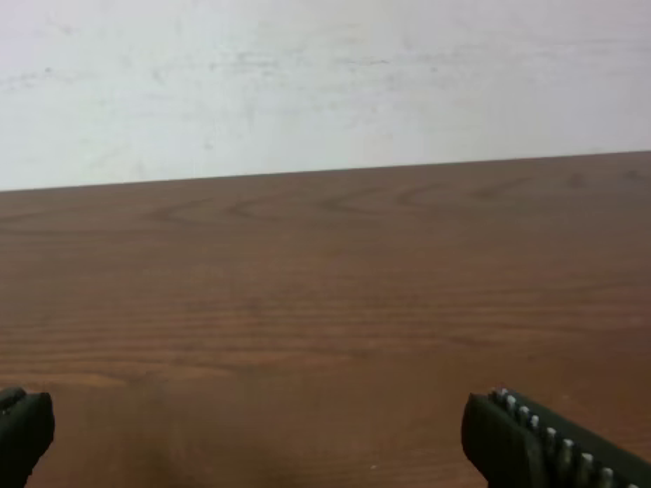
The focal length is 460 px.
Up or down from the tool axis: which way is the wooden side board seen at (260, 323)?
down

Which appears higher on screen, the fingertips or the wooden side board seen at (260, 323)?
the wooden side board seen at (260, 323)

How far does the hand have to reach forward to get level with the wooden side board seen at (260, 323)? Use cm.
~23.3 centimetres

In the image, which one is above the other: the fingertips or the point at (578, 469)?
the fingertips

